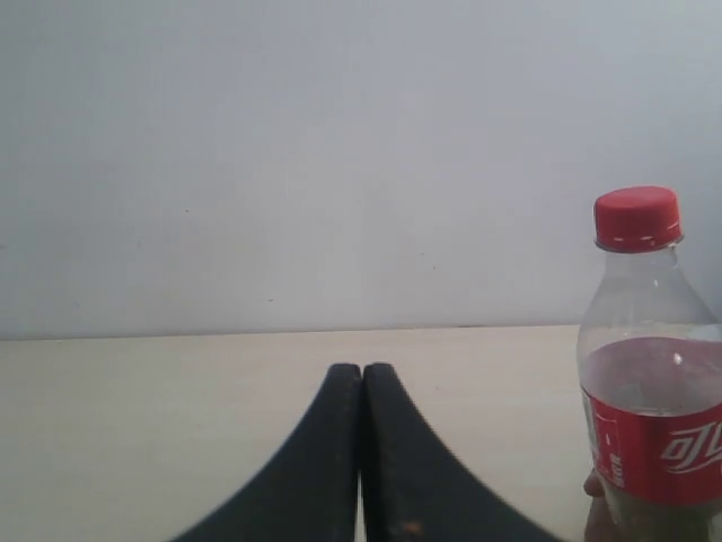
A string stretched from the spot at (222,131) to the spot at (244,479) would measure 37.4 cm.
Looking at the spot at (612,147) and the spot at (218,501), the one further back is the spot at (612,147).
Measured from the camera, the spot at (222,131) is 63.7 cm away.
